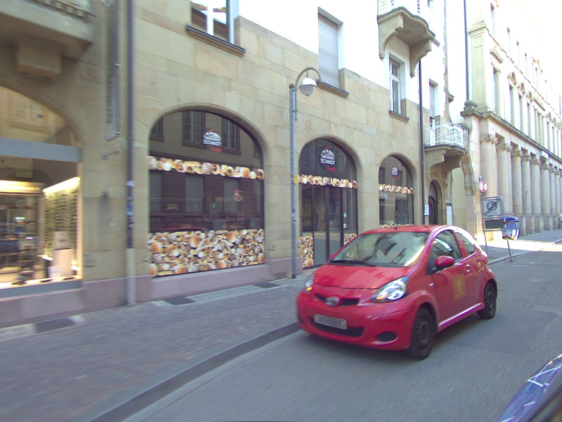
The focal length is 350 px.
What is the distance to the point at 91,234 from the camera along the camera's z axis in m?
5.46

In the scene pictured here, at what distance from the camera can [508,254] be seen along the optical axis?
553 inches

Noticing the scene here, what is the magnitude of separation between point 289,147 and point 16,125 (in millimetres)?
6180

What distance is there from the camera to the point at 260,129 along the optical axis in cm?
818

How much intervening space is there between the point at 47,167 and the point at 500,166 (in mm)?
25614

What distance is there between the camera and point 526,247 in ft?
56.5

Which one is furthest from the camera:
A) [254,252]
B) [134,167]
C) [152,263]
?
[254,252]

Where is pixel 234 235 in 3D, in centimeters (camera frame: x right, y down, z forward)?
(-107, 53, 781)

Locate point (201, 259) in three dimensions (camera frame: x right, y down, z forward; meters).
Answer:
(-1.67, 0.97, 7.17)

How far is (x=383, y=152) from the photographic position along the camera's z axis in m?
12.2

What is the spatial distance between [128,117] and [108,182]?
3.70 ft

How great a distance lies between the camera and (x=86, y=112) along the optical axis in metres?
5.45

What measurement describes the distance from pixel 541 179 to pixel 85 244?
35.5 meters

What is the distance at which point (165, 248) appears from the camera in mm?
6553

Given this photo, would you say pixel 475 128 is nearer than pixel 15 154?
No

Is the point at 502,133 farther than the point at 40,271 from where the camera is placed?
Yes

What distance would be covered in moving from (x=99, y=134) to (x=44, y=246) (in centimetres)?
200

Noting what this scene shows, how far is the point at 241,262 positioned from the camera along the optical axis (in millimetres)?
7899

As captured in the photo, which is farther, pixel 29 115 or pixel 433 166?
pixel 433 166

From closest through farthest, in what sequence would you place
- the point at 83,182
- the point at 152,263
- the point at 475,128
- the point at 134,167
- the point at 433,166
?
the point at 83,182, the point at 134,167, the point at 152,263, the point at 433,166, the point at 475,128

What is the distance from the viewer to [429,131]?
14760 mm

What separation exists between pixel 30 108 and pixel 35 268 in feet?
9.50

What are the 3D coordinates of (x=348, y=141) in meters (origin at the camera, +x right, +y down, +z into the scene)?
(2.03, -2.03, 10.74)
